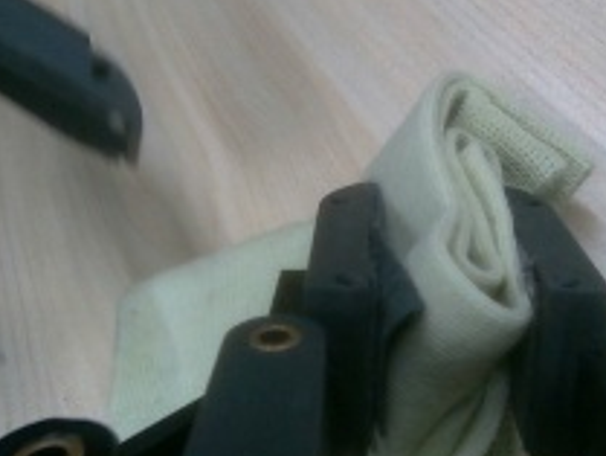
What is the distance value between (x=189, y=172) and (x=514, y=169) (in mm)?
88

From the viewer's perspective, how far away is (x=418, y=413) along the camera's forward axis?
0.269 ft

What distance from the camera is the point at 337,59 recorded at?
0.154 metres

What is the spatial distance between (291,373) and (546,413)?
32 mm

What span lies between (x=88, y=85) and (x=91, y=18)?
125 mm

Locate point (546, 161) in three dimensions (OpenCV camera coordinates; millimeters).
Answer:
(38, -10, 95)

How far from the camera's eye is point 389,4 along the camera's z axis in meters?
0.153

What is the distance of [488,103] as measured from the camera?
10.1 cm

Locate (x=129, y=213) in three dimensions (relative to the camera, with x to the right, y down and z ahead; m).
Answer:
(-0.043, -0.004, 0.165)

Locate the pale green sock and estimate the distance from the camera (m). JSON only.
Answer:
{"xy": [453, 268], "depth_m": 0.076}

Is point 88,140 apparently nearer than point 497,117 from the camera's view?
No

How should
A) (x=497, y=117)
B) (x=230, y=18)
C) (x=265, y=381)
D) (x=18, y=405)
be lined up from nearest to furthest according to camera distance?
(x=265, y=381) → (x=497, y=117) → (x=18, y=405) → (x=230, y=18)

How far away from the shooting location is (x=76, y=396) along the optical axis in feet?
0.491

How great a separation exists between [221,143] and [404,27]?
53mm

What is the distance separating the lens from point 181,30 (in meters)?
0.184

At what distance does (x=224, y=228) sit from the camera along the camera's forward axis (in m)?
0.149

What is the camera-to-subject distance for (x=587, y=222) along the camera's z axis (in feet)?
0.361

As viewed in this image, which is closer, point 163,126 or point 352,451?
point 352,451
